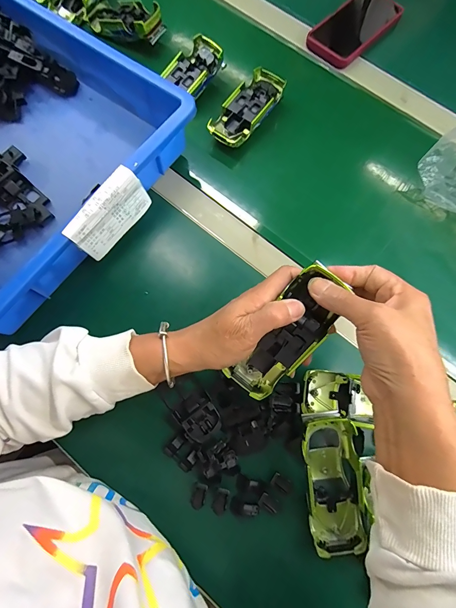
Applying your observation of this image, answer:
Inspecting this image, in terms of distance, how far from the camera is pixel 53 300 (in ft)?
1.25

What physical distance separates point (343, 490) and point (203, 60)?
23.12 inches

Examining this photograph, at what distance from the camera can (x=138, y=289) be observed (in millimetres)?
396

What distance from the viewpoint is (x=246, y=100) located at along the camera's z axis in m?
0.45

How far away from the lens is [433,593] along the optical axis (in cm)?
17.8

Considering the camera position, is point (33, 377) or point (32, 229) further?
point (32, 229)

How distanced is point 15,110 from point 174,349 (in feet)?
1.39

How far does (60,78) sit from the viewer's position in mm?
452

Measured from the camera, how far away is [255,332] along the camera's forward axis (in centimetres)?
25.5

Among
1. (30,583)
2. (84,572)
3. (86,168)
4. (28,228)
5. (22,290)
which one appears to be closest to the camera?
(30,583)

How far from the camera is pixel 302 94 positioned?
0.75m

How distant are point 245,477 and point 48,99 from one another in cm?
57.4

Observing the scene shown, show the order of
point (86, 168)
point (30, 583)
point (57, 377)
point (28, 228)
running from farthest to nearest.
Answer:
point (86, 168)
point (28, 228)
point (57, 377)
point (30, 583)

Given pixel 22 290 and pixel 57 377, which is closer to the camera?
pixel 57 377

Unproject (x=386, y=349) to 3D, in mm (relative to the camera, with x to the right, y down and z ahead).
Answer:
(107, 31, 213)

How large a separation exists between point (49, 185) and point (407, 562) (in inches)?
20.91

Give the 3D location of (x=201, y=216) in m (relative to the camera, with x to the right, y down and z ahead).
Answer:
(-0.036, -0.118, 0.427)

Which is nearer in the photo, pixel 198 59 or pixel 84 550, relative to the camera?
pixel 84 550

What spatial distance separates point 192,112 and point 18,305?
0.29 metres

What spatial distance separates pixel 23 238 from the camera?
1.304ft

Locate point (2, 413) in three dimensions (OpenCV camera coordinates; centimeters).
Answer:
(-18.7, 9.0, 26.1)

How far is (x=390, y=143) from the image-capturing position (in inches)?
28.38

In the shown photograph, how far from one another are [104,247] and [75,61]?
28.2 cm
